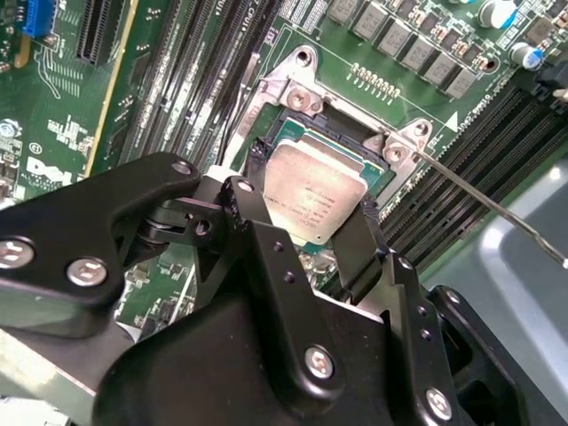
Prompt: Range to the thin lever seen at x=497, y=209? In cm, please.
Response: around 10.5 cm

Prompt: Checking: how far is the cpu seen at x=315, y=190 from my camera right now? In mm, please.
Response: around 144 mm

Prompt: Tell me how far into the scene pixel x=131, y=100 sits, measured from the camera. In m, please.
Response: around 0.127 m

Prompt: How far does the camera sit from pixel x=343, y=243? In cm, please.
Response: around 14.9 cm

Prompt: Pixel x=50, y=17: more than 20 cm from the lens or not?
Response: nope

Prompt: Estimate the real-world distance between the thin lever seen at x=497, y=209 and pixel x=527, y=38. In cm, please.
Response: around 6.7 cm

